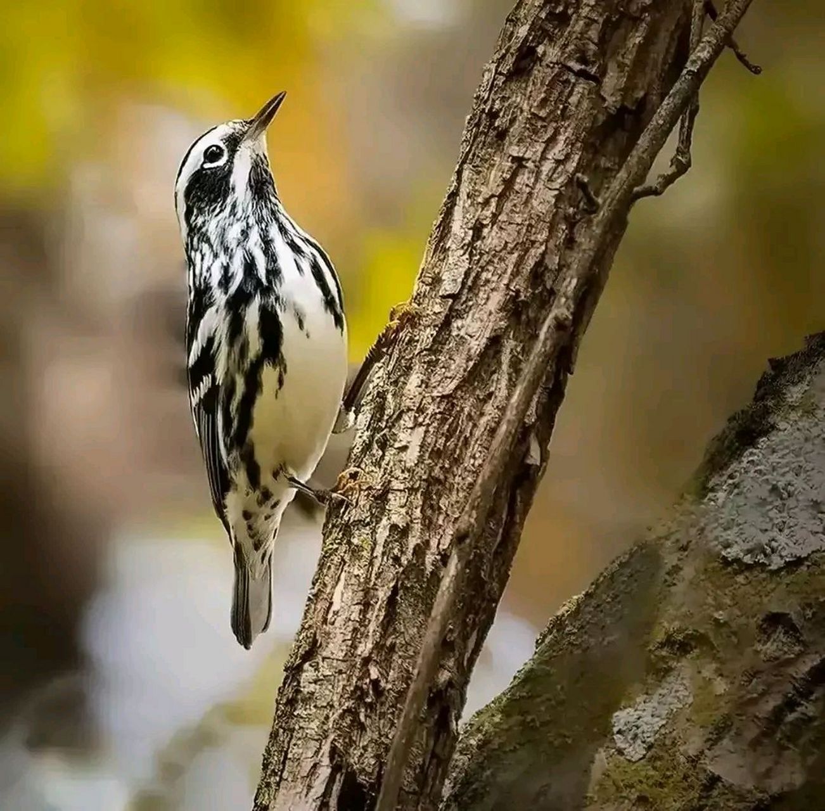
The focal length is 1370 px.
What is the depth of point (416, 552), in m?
0.250
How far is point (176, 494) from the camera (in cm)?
30.2
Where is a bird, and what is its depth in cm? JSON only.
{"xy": [253, 348], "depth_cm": 28.9}
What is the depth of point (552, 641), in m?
0.275
